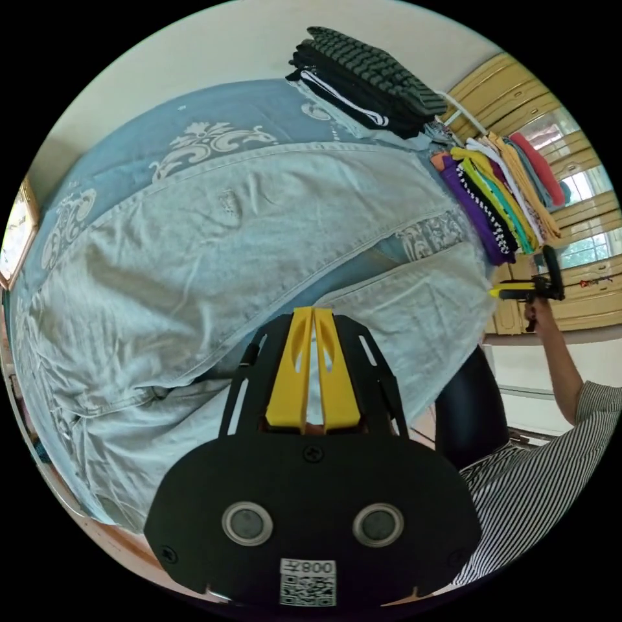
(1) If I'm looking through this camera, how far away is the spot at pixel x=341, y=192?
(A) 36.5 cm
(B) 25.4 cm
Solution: (B) 25.4 cm
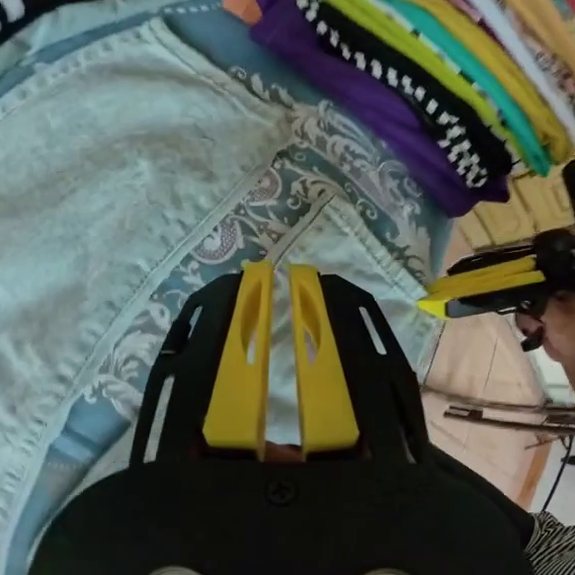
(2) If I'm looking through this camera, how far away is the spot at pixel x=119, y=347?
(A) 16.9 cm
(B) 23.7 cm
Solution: (A) 16.9 cm
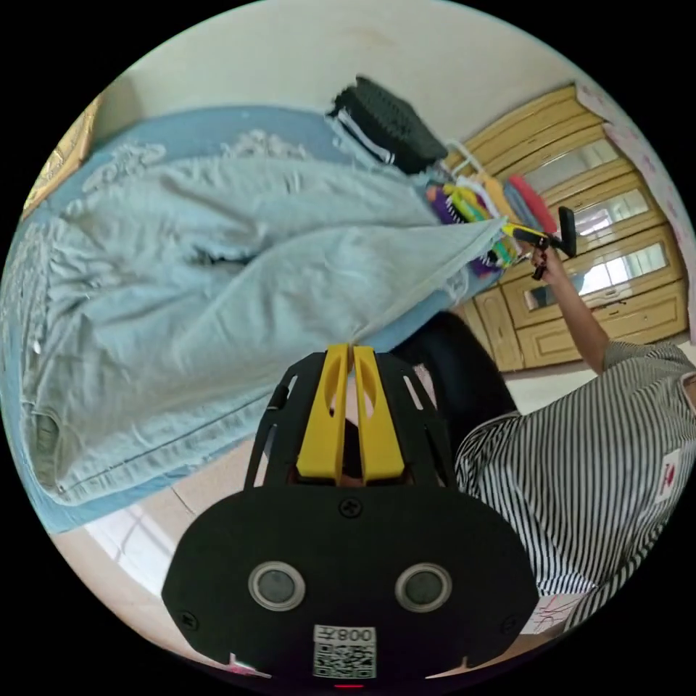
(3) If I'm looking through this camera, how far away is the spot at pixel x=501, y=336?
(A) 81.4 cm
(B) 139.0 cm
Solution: (B) 139.0 cm
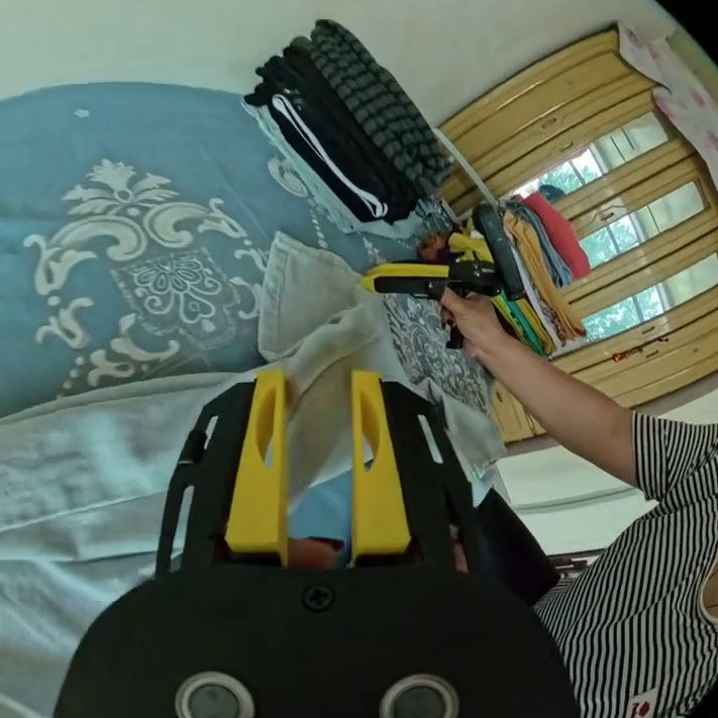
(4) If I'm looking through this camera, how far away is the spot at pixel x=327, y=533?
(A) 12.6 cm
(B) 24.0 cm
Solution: (B) 24.0 cm
